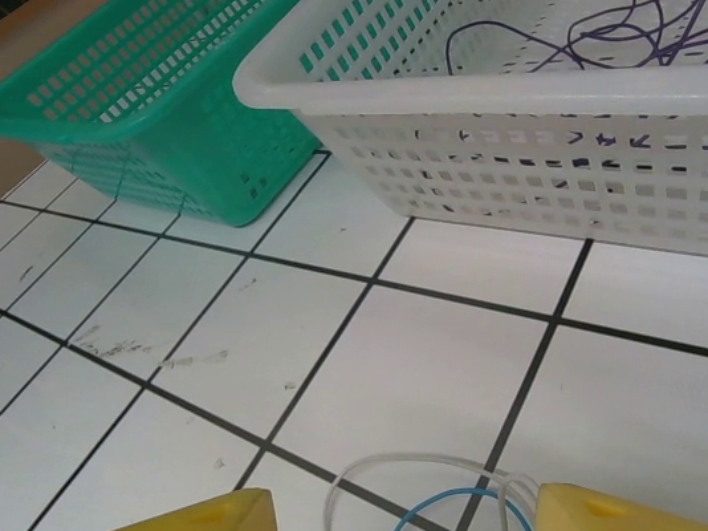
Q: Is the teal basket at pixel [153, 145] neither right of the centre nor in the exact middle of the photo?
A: Yes.
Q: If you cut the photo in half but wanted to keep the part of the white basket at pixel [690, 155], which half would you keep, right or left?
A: Right.
